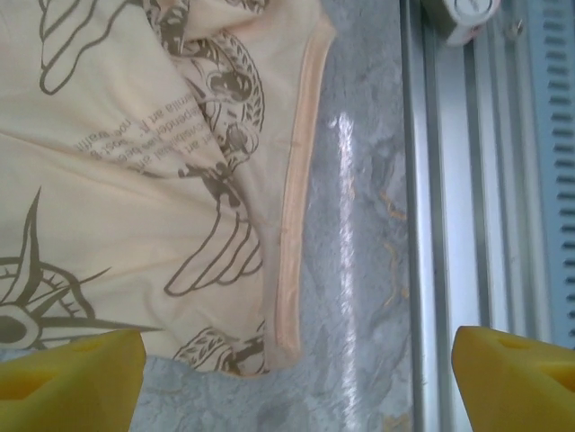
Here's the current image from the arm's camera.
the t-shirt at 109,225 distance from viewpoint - 163 mm
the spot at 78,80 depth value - 155 mm
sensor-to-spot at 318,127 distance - 203 mm
